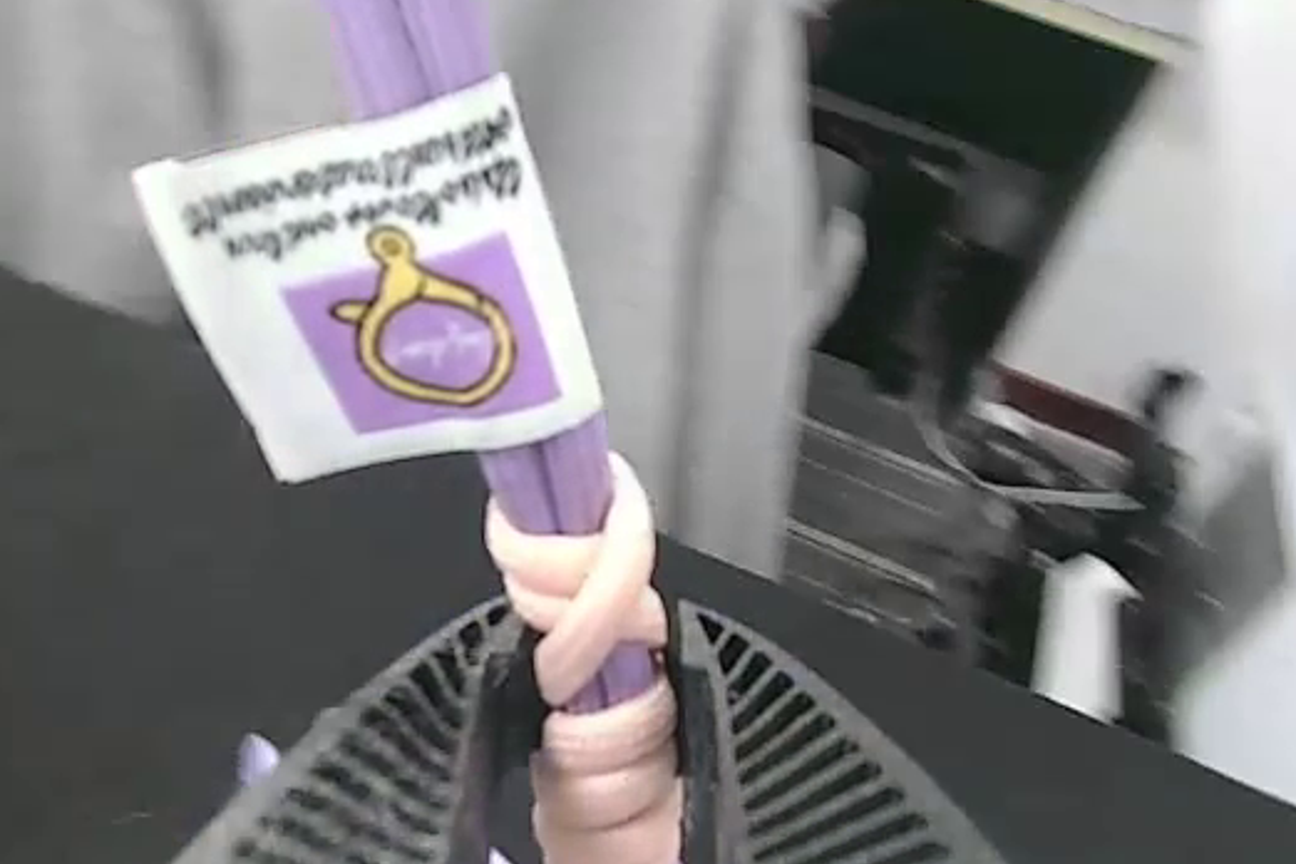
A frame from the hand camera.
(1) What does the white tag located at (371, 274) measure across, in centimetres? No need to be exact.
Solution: 3 centimetres
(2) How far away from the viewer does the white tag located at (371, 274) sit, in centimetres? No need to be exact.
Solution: 9 centimetres
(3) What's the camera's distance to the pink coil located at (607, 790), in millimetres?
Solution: 127 millimetres
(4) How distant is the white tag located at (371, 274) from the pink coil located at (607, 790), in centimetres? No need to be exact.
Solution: 6 centimetres
